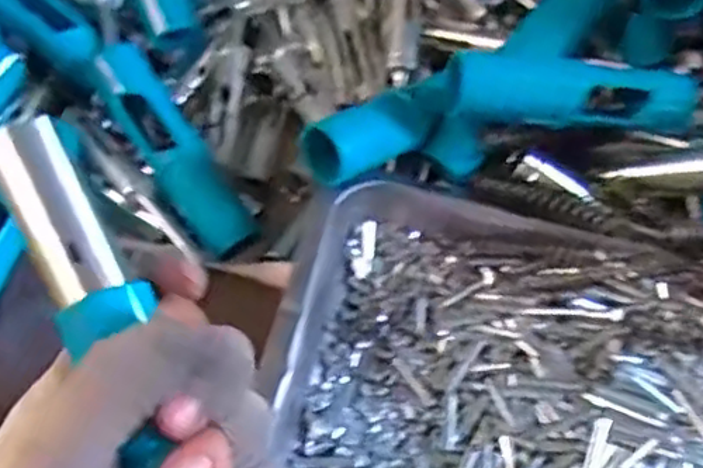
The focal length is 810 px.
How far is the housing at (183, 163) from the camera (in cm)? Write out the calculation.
Opposite edges: (103, 47), (237, 249)
Physical size ≈ 12.3 cm
Size in pixels = sqrt((237 - 103)^2 + (249 - 47)^2) = 242 px
Depth = focal length * physical size / size in pixels = 810 * 12.3 / 242 = 41.2 cm
